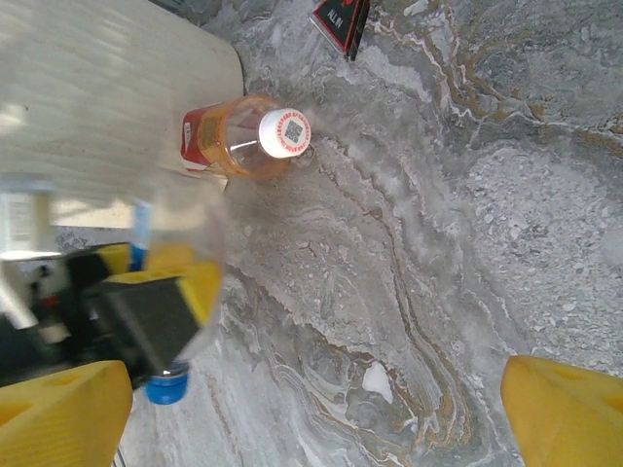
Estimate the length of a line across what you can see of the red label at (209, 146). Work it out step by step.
True span ≈ 4.7 cm
Edge pixels: (208, 107), (210, 170)
Apparent span = √((210 - 208)² + (170 - 107)²) = 63 px
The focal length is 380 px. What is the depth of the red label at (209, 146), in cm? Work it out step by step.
Depth = focal length × true span / apparent span = 380 × 4.7 / 63 = 28.3 cm
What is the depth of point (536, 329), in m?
0.143
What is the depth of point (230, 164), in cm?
26.5
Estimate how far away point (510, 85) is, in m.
0.161
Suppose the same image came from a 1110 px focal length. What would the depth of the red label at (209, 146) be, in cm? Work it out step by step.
Depth = focal length × true span / apparent span = 1110 × 4.7 / 63 = 82.8 cm
